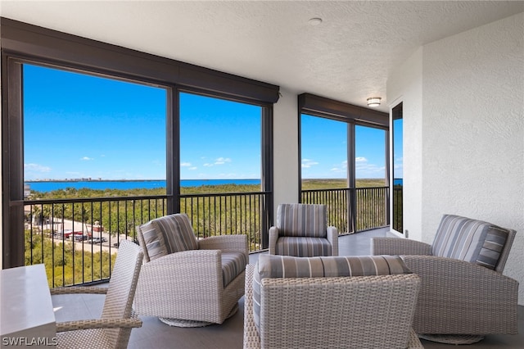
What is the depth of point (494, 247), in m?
2.02
